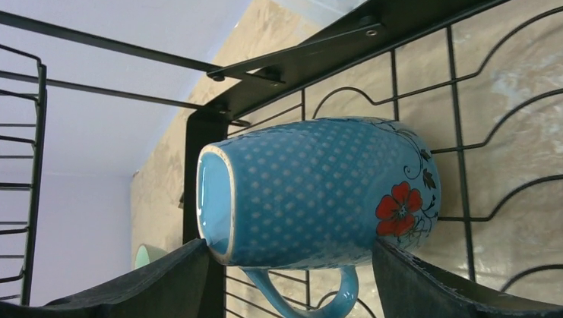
<question>Say which is more distant from the camera: the spot at pixel (20, 44) or the spot at pixel (555, 44).
(a) the spot at pixel (555, 44) (b) the spot at pixel (20, 44)</question>
<answer>(b) the spot at pixel (20, 44)</answer>
<question>How far into the scene is the spot at pixel (298, 21), counting from the camera?
(a) 0.325 meters (b) 0.492 meters (c) 0.214 meters</question>
<answer>(a) 0.325 meters</answer>
<question>Which has the larger distance to the camera, the spot at pixel (215, 192) or the spot at pixel (291, 20)?
(a) the spot at pixel (215, 192) (b) the spot at pixel (291, 20)</question>
<answer>(b) the spot at pixel (291, 20)</answer>
<question>Which one is closer up, the spot at pixel (450, 287) or the spot at pixel (204, 206)?
(a) the spot at pixel (450, 287) (b) the spot at pixel (204, 206)</question>
<answer>(a) the spot at pixel (450, 287)</answer>
